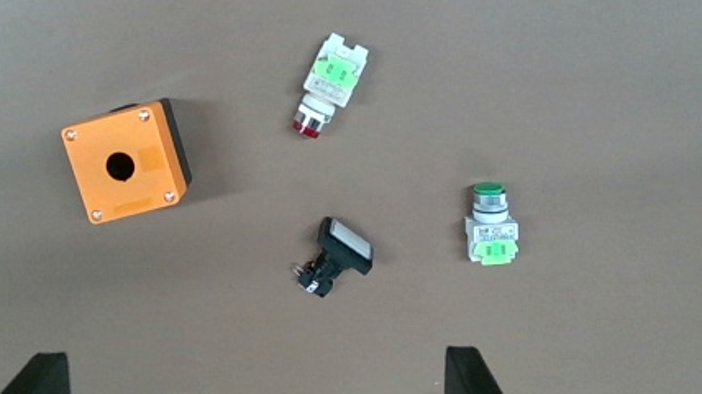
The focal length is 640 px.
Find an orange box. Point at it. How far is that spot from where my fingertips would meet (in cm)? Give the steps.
Where the fingertips would meet: pixel (262, 364), depth ≈ 16.4 cm
Orange box: pixel (127, 156), depth ≈ 48.9 cm
Ahead = object depth - fingertip depth = 48.9 - 16.4 = 32.5 cm
Right of the fingertips ≈ -12.4 cm
Down from the fingertips ≈ -3.7 cm
Total distance = sqrt(ahead^2 + right^2 + down^2) = sqrt(32.5^2 + (-12.4)^2 + (-3.7)^2) = 35.0 cm
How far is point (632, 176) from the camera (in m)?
0.55
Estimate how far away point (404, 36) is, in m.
0.52
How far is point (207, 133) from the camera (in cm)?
53.7
